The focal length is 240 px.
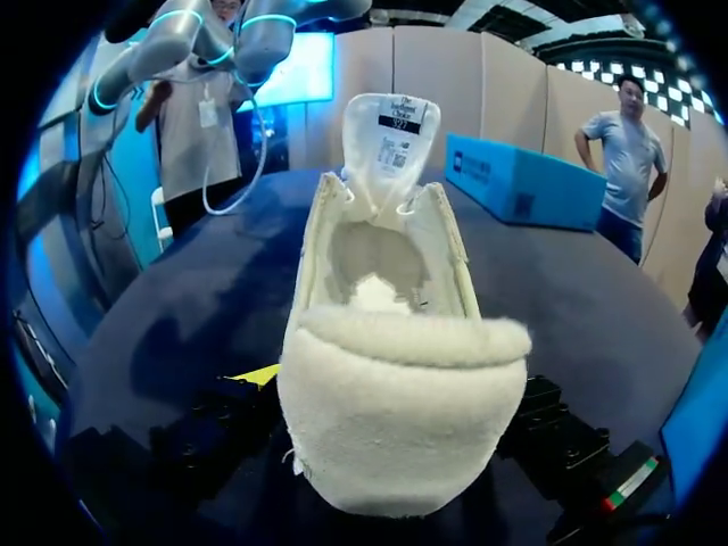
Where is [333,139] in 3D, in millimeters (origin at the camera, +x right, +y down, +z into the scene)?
(-373, -1125, 1663)

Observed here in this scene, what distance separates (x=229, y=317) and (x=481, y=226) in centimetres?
37.7

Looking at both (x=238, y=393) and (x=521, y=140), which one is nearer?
(x=238, y=393)

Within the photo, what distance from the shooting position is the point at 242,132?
1438 millimetres

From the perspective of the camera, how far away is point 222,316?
19.3cm

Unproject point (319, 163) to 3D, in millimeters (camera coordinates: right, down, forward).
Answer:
(-510, -970, 1786)

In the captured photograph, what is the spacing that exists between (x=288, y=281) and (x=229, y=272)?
3.61 inches

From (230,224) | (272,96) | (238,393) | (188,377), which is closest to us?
(238,393)

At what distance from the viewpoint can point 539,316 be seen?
196 millimetres

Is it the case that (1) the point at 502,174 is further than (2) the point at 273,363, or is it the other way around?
(1) the point at 502,174

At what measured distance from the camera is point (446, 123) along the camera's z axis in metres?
1.472

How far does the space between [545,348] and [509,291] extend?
7.8 cm

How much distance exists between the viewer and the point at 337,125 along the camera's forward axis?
159.6 centimetres

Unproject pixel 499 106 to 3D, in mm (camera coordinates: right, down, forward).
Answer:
(921, -1336, 1317)

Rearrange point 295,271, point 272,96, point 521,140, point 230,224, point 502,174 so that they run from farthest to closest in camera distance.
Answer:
1. point 521,140
2. point 272,96
3. point 230,224
4. point 502,174
5. point 295,271

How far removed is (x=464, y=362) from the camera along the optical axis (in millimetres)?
39

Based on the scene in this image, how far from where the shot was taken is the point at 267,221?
38.6 centimetres

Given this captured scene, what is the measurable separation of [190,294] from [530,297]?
38.4 cm

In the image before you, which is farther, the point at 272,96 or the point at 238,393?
the point at 272,96

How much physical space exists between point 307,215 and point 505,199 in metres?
0.353

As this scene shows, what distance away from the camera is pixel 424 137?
135 millimetres

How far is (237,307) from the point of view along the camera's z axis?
0.204 meters

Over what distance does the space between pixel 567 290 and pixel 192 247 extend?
0.562 meters
